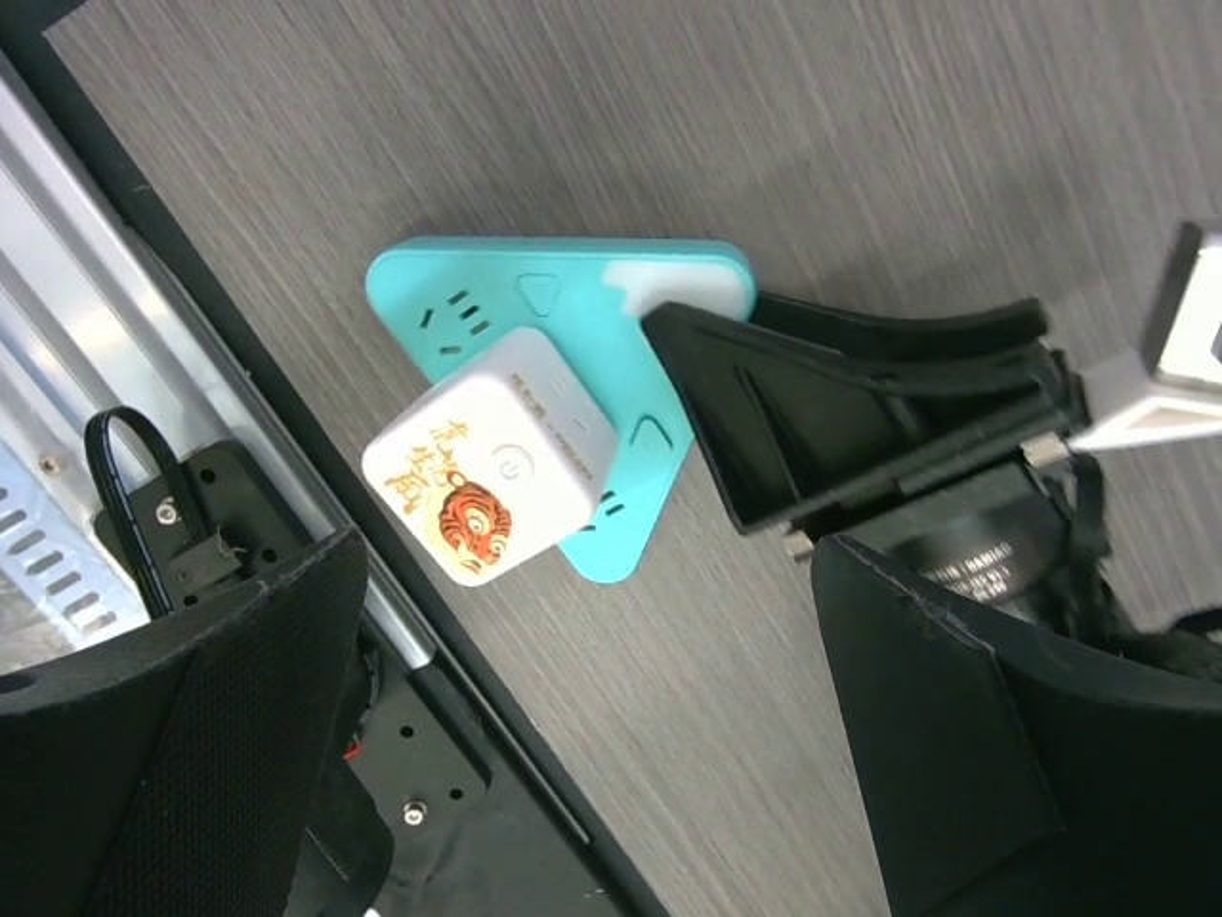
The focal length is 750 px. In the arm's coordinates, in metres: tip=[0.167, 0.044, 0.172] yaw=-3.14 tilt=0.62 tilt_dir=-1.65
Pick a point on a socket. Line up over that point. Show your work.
Socket: at (447, 295)
Going straight down, the gripper lands at: (582, 460)
Error right in the image ≈ -0.046 m
Error up in the image ≈ 0.045 m
Image right, in the arm's axes = (cos(yaw), sin(yaw)) = (cos(-3.14), sin(-3.14)) = (-1.000, -0.002)
Image up, in the arm's axes = (-sin(yaw), cos(yaw)) = (0.002, -1.000)
Move = error right · image right + error up · image up = -0.046 · (-1.000, -0.002) + 0.045 · (0.002, -1.000) = (0.046, -0.045) m
Target = tip + move = (0.167, 0.044) + (0.046, -0.045) = (0.213, -0.001) m
Length of the move = √(0.046² + (-0.045)²) = 0.064 m
Lined up to begin with (within 0.02 m)? 0.064 ≥ 0.02, so no
